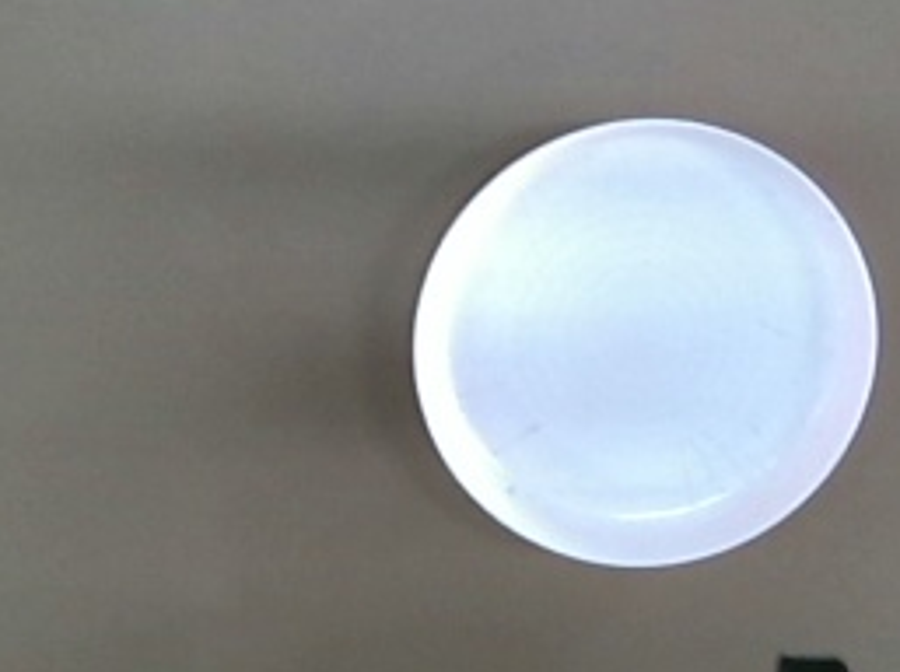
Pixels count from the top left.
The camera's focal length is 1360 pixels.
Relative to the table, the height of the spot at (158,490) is 0 mm.
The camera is 536 mm above the table.
